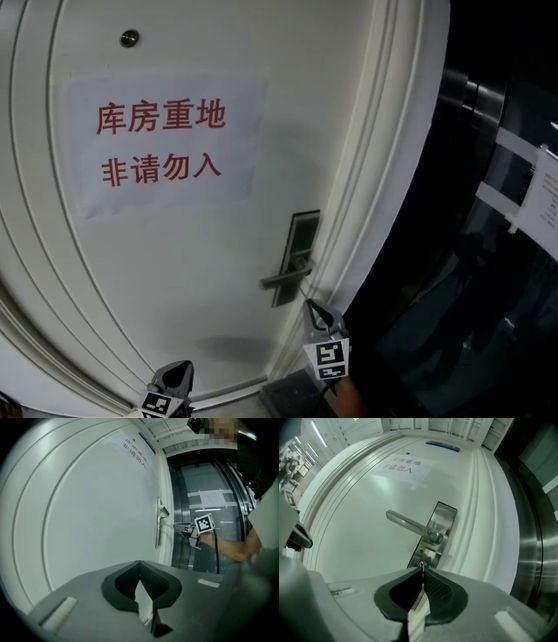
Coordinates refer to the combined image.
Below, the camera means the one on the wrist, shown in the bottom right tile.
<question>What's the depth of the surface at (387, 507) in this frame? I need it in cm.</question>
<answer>Roughly 24.1 centimeters from the viewpoint.</answer>
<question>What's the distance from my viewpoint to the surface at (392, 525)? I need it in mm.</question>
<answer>Approximately 222 millimeters.</answer>
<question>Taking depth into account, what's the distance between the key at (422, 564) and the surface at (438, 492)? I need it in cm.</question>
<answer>Roughly 24.3 centimeters.</answer>
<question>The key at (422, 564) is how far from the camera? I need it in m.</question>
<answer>The key at (422, 564) sits about 0.181 meters away.</answer>
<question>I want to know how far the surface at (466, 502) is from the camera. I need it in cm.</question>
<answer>Roughly 22.4 centimeters from the viewpoint.</answer>
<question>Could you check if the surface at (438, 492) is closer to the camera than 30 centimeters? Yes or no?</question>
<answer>yes</answer>
